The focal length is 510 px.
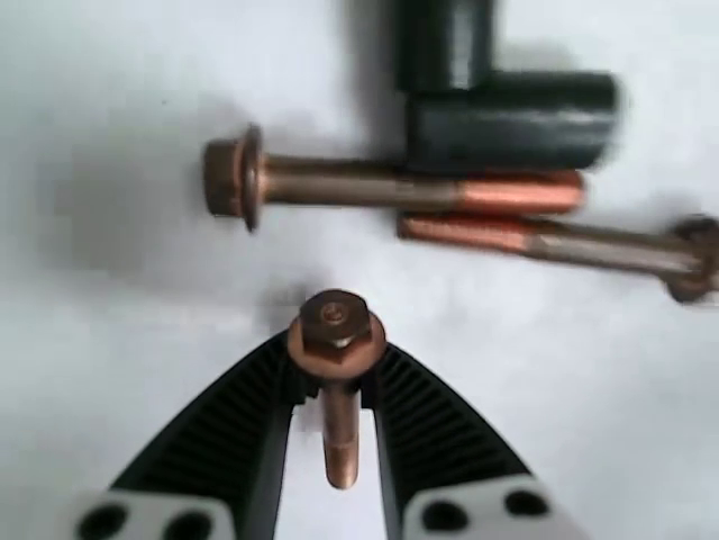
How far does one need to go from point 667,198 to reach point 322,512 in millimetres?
150

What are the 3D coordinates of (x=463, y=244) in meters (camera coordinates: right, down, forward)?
(0.022, -0.005, 0.107)

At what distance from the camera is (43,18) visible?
90 mm

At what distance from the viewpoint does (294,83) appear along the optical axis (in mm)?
97

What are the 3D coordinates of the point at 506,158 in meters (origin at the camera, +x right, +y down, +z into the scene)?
(0.025, -0.019, 0.088)

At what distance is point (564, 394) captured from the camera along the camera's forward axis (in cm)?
15.1

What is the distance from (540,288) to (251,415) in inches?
3.01

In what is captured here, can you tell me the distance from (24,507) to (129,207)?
0.139 metres

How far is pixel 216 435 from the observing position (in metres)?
0.093

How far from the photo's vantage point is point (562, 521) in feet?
0.237

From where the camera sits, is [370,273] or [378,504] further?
[378,504]

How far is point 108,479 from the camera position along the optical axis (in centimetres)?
17.2

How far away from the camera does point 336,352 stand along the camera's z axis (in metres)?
0.107

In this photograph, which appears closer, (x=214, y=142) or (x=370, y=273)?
(x=214, y=142)

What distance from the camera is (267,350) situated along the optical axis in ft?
0.388

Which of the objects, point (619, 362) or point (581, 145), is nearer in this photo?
point (581, 145)

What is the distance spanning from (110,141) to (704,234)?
12.4 cm

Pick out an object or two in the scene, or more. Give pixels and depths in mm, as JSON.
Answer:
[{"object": "copper bolt", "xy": [336, 324], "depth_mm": 107}]
